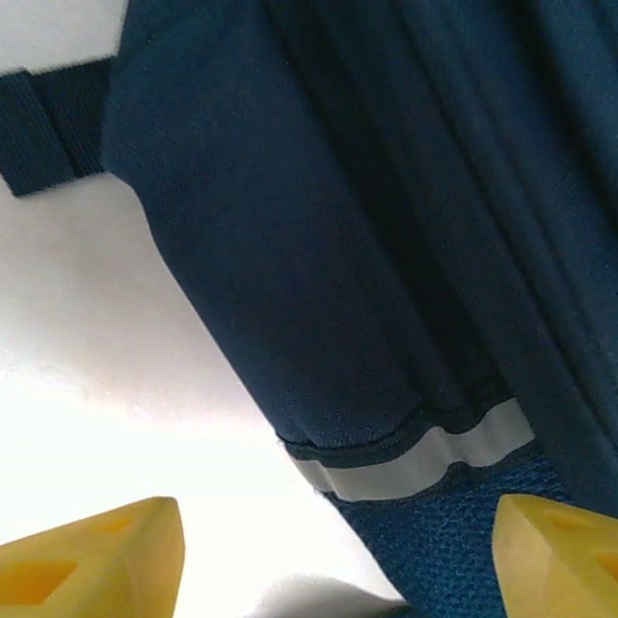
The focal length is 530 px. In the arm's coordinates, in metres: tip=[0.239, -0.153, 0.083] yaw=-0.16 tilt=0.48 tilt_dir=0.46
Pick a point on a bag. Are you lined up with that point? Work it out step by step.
Bag: at (459, 229)
Going straight down, the gripper lands at: (250, 412)
Gap right in the image ≈ 0.034 m
Gap up in the image ≈ 0.050 m
Image right, in the arm's axes = (cos(yaw), sin(yaw)) = (cos(-0.16), sin(-0.16)) = (0.987, -0.159)
Image up, in the arm's axes = (-sin(yaw), cos(yaw)) = (0.159, 0.987)
Move = gap right × image right + gap up × image up = 0.034 × (0.987, -0.159) + 0.050 × (0.159, 0.987) = (0.042, 0.044) m
New position = tip + move = (0.239, -0.153) + (0.042, 0.044) = (0.281, -0.109) m
Length of the move = √(0.042² + 0.044²) = 0.061 m
Lined up (within 0.02 m)? 0.061 ≥ 0.02, so no
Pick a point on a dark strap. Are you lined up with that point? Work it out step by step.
Dark strap: at (35, 122)
Going straight down, the gripper lands at: (250, 412)
Gap right in the image ≈ -0.048 m
Gap up in the image ≈ 0.076 m
Image right, in the arm's axes = (cos(yaw), sin(yaw)) = (cos(-0.16), sin(-0.16)) = (0.987, -0.159)
Image up, in the arm's axes = (-sin(yaw), cos(yaw)) = (0.159, 0.987)
Move = gap right × image right + gap up × image up = -0.048 × (0.987, -0.159) + 0.076 × (0.159, 0.987) = (-0.035, 0.083) m
New position = tip + move = (0.239, -0.153) + (-0.035, 0.083) = (0.204, -0.070) m
Length of the move = √((-0.035)² + 0.083²) = 0.090 m
Lined up (within 0.02 m)? 0.090 ≥ 0.02, so no
